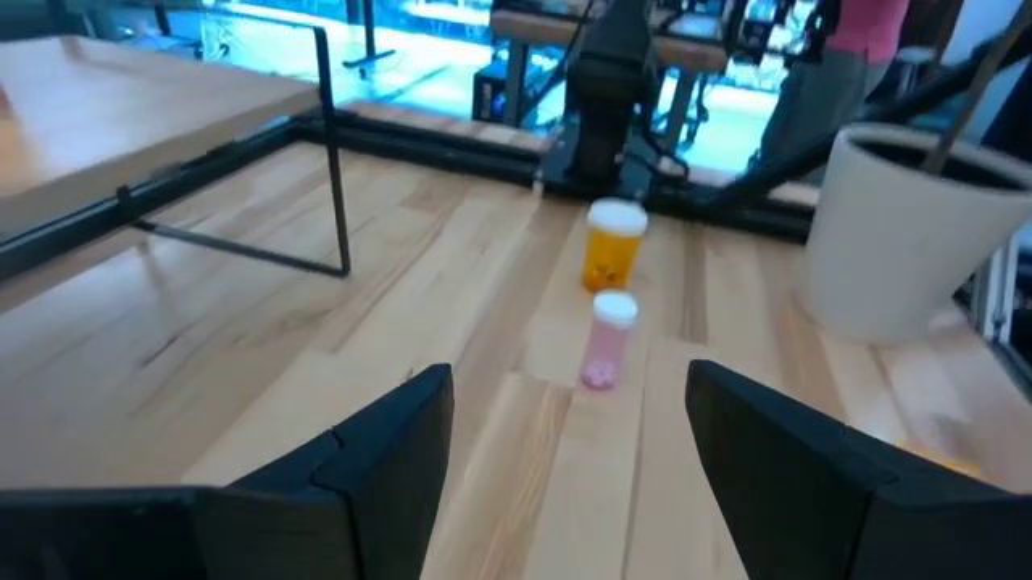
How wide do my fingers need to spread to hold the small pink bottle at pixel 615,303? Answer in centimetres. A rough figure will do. 2 cm
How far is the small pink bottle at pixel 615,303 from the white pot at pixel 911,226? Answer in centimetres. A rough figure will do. 22 cm
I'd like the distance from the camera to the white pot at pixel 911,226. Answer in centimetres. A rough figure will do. 35 cm
